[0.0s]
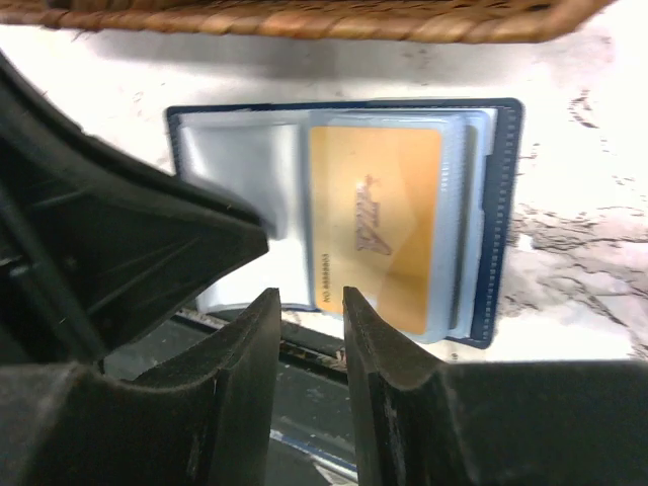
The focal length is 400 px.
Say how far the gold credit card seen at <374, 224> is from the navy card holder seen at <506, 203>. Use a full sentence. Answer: A string stretched from the gold credit card seen at <374, 224> to the navy card holder seen at <506, 203> would measure 51 mm.
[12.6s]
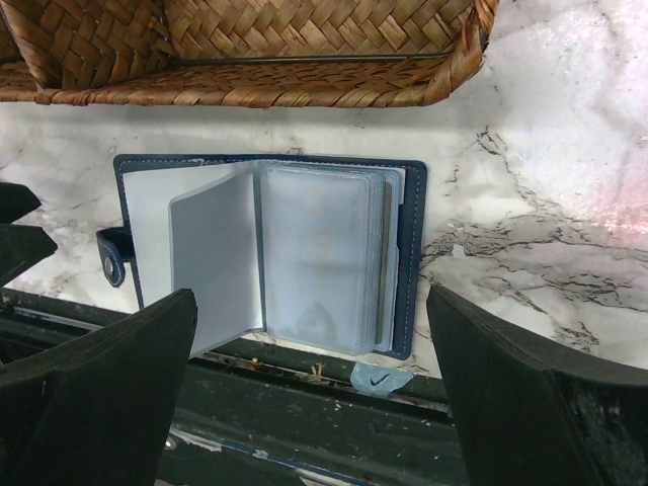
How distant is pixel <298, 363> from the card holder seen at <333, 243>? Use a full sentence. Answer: distance from the card holder seen at <333, 243> to pixel <298, 363> is roughly 111 mm
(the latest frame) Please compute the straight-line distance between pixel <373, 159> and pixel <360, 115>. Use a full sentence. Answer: distance from pixel <373, 159> to pixel <360, 115> is roughly 20 mm
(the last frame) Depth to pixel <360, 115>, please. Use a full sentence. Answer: The distance between the lens and pixel <360, 115> is 182 mm.
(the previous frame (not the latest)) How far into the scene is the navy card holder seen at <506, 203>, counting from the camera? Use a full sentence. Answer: The picture puts the navy card holder seen at <506, 203> at a depth of 150 mm.
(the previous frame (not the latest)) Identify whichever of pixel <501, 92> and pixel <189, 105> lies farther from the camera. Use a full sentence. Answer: Between pixel <501, 92> and pixel <189, 105>, the one lying at greater depth is pixel <189, 105>.
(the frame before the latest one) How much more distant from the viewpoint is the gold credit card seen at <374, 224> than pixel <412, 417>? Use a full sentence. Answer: How much farther the gold credit card seen at <374, 224> is than pixel <412, 417> from the camera: 121 mm.
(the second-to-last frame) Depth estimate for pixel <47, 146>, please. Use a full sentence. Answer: The distance from the camera to pixel <47, 146> is 105 mm.
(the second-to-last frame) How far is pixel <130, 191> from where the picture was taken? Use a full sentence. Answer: The estimated depth of pixel <130, 191> from the camera is 129 mm.
